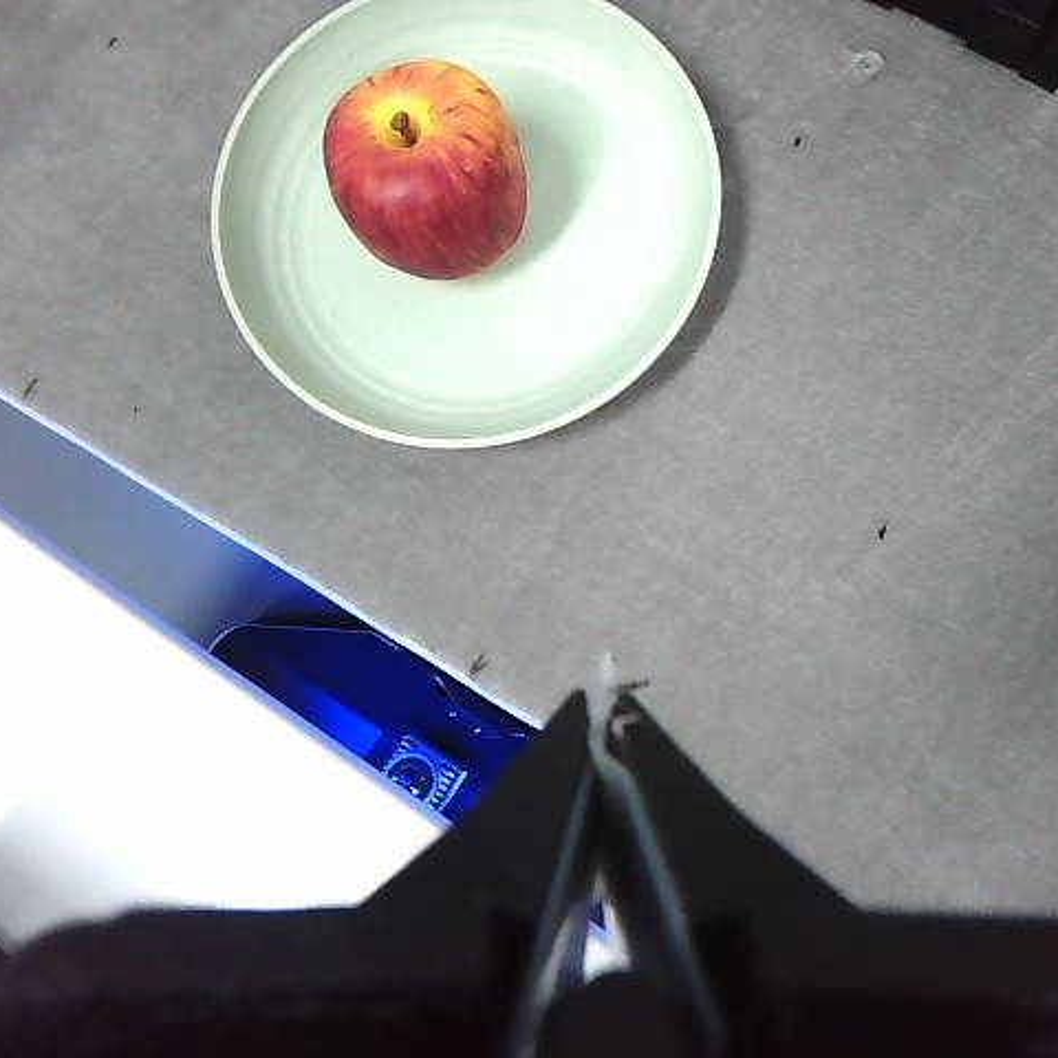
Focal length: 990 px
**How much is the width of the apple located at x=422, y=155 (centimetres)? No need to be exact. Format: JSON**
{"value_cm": 7}

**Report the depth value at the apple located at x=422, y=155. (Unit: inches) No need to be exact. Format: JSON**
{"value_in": 13}

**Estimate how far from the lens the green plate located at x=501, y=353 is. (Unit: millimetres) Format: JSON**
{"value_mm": 395}

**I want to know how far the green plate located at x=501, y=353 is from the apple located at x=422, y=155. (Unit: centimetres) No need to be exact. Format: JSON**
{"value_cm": 8}

